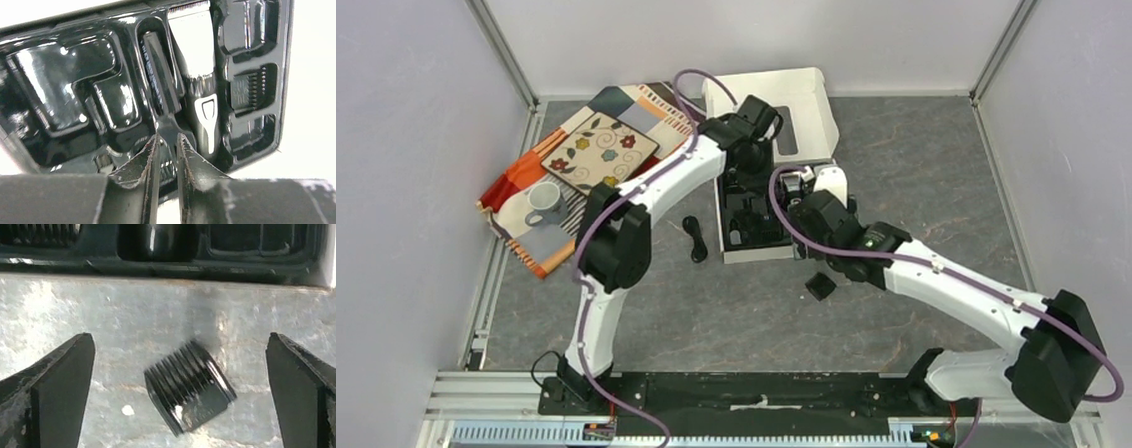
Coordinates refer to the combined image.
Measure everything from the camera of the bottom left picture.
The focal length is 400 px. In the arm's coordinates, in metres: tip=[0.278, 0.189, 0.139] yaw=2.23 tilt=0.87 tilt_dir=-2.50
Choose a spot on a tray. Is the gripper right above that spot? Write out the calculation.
Tray: pixel (106, 260)
Going straight down, the gripper lands at: (177, 319)
Error right in the image ~ -0.038 m
Error up in the image ~ 0.036 m
Image right, in the arm's axes = (cos(yaw), sin(yaw)) = (cos(2.23), sin(2.23)) = (-0.612, 0.790)
Image up, in the arm's axes = (-sin(yaw), cos(yaw)) = (-0.790, -0.612)
Move = error right * image right + error up * image up = -0.038 * (-0.612, 0.790) + 0.036 * (-0.790, -0.612) = (-0.005, -0.052) m
New position = tip + move = (0.278, 0.189) + (-0.005, -0.052) = (0.273, 0.137) m
Distance to move = sqrt((-0.005)**2 + (-0.052)**2) = 0.052 m
Lined up (within 0.02 m)? 0.052 >= 0.02, so no
